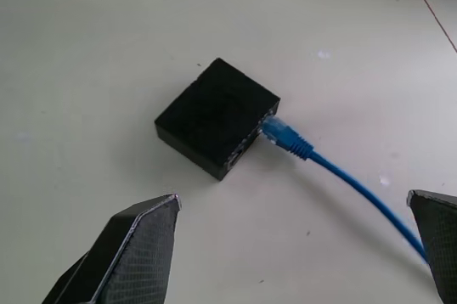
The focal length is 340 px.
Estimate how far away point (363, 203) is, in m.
0.191
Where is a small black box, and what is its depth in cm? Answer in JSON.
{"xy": [212, 123], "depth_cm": 17.6}
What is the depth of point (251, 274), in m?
0.167
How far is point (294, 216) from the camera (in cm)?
18.2
